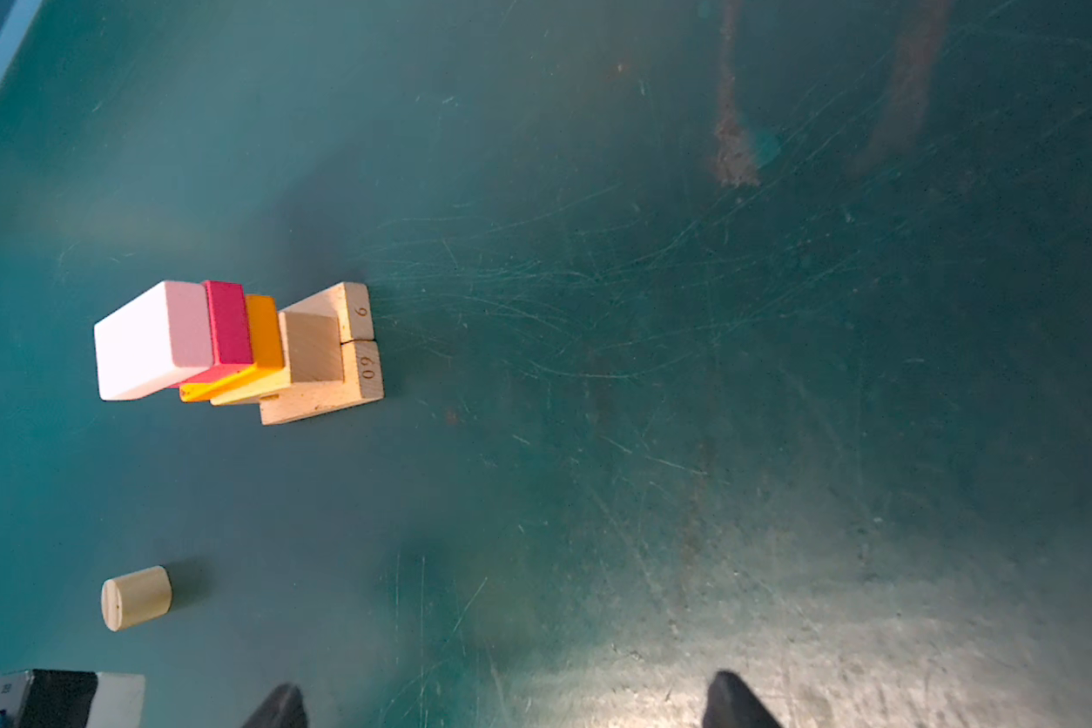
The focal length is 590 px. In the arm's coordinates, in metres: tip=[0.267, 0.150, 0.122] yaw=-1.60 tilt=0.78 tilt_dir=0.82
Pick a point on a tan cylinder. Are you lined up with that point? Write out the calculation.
Tan cylinder: at (132, 596)
Going straight down, the gripper lands at: (699, 554)
Gap right in the image ≈ -0.339 m
Gap up in the image ≈ -0.071 m
Image right, in the arm's axes = (cos(yaw), sin(yaw)) = (cos(-1.60), sin(-1.60)) = (-0.029, -1.000)
Image up, in the arm's axes = (-sin(yaw), cos(yaw)) = (1.000, -0.029)
Move = gap right × image right + gap up × image up = -0.339 × (-0.029, -1.000) + (-0.071) × (1.000, -0.029) = (-0.061, 0.341) m
Target = tip + move = (0.267, 0.150) + (-0.061, 0.341) = (0.206, 0.491) m
Distance to move = √((-0.061)² + 0.341²) = 0.346 m
Lined up (within 0.02 m)? 0.346 ≥ 0.02, so no
